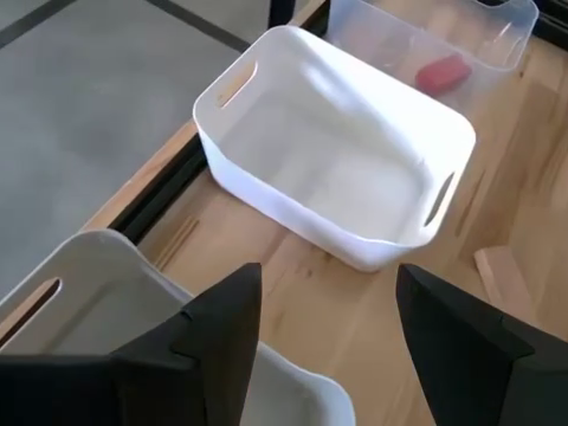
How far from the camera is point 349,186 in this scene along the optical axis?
1.161 ft

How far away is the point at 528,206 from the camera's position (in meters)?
0.371

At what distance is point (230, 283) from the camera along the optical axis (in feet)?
0.293

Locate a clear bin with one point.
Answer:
(488,24)

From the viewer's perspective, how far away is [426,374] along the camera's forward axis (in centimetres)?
8.7

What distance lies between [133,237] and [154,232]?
0.058ft

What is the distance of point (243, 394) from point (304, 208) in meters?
0.202

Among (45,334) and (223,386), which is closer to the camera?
(223,386)

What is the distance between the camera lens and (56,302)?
24.2cm

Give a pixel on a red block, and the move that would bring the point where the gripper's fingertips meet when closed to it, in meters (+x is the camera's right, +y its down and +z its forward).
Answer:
(444, 72), offset (0.145, -0.160, 0.265)

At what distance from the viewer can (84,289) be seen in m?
0.263

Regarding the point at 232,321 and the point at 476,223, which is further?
the point at 476,223

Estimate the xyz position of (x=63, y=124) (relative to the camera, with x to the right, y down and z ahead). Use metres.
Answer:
(-0.770, -0.308, 1.369)

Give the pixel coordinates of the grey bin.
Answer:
(97, 295)

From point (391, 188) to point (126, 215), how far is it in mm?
232

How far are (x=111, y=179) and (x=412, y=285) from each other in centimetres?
134.4

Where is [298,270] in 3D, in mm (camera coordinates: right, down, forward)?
(13, 47, 316)

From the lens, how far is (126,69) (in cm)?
152.0

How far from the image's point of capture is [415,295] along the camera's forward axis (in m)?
0.092

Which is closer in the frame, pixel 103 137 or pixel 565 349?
pixel 565 349
